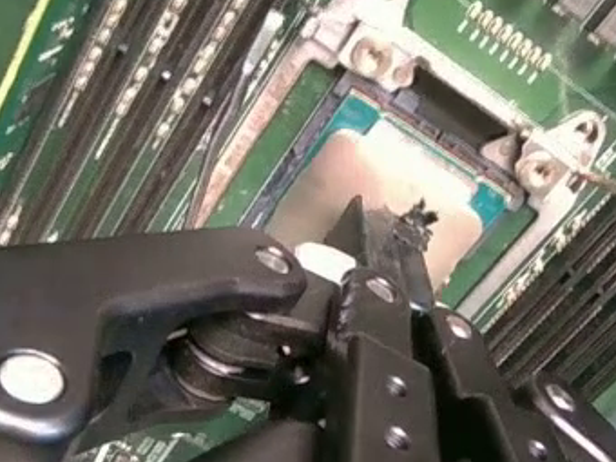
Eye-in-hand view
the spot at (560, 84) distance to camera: 6 in
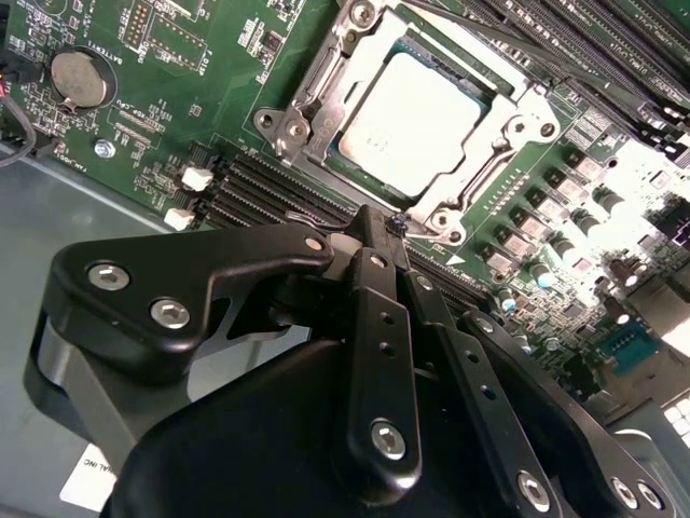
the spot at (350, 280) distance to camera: 4 in
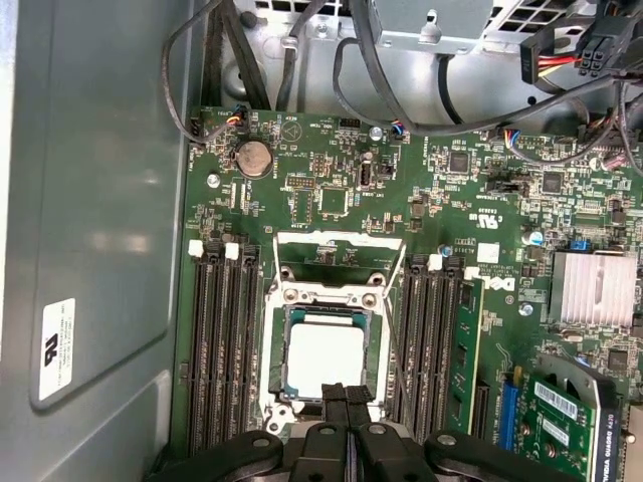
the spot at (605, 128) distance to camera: 9 in
